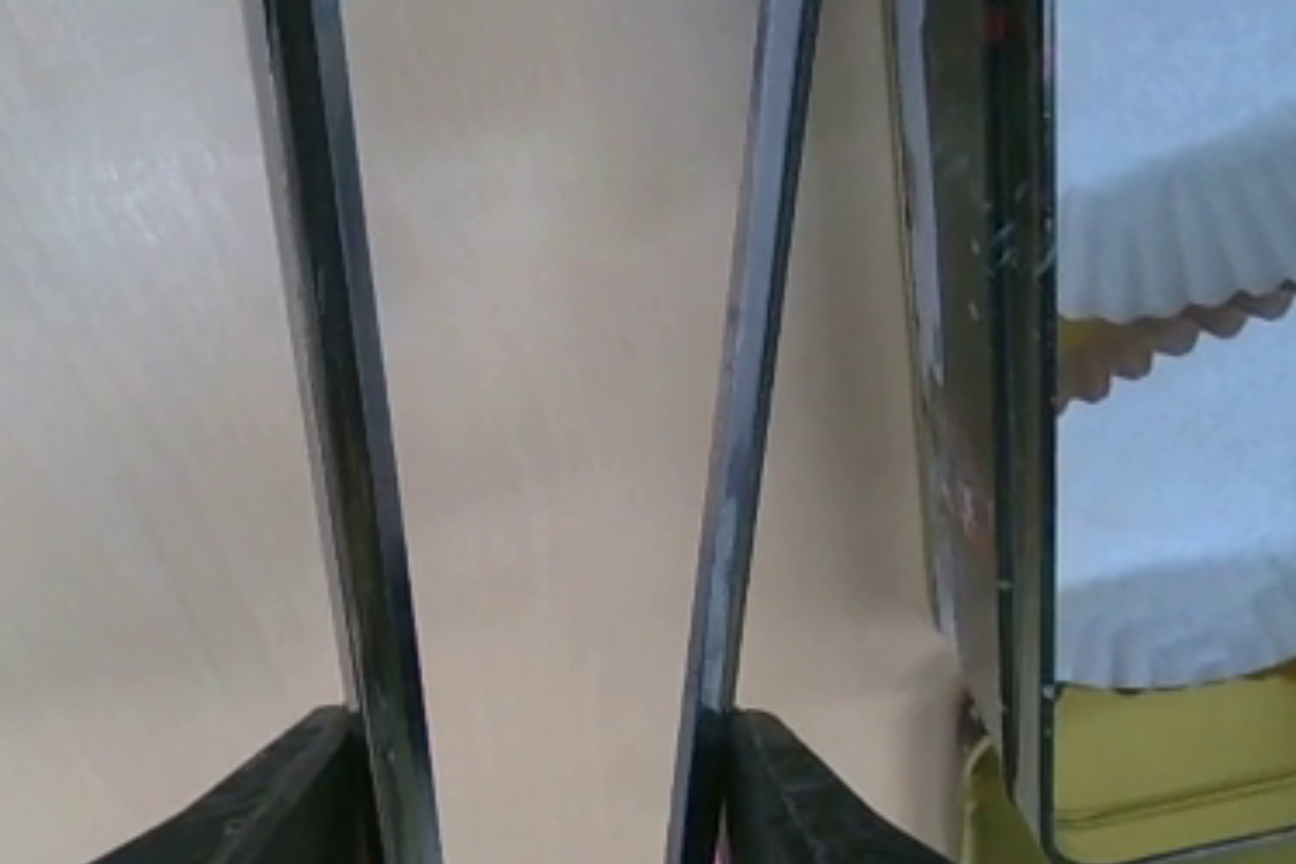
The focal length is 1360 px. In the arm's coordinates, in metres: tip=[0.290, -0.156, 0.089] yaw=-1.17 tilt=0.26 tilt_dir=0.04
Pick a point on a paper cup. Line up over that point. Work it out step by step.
Paper cup: pixel (1259, 495)
Where the gripper would land: (512, 398)
Gap right in the picture ≈ 0.120 m
Gap up in the picture ≈ -0.017 m
Picture right, in the arm's axes = (cos(yaw), sin(yaw)) = (cos(-1.17), sin(-1.17)) = (0.390, -0.921)
Picture up, in the arm's axes = (-sin(yaw), cos(yaw)) = (0.921, 0.390)
Move = gap right × picture right + gap up × picture up = 0.120 × (0.390, -0.921) + (-0.017) × (0.921, 0.390) = (0.031, -0.117) m
New position = tip + move = (0.290, -0.156) + (0.031, -0.117) = (0.321, -0.273) m
Length of the move = √(0.031² + (-0.117)²) = 0.121 m
Already lined up (within 0.02 m)? 0.121 ≥ 0.02, so no
